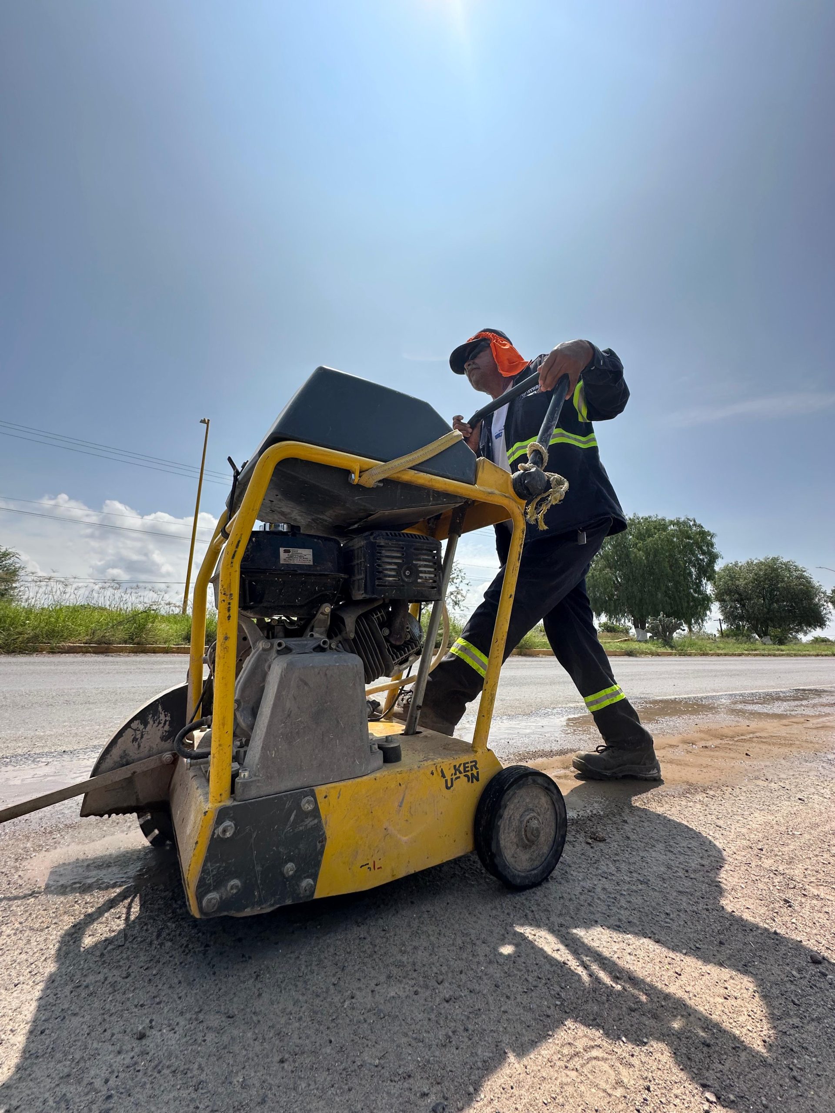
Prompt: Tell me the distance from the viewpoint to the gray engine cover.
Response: 3.7 ft, roughly.

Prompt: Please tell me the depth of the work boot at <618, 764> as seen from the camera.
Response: The depth is 6.5 ft.

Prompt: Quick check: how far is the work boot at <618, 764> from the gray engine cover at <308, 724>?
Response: Approximately 4.0 ft.

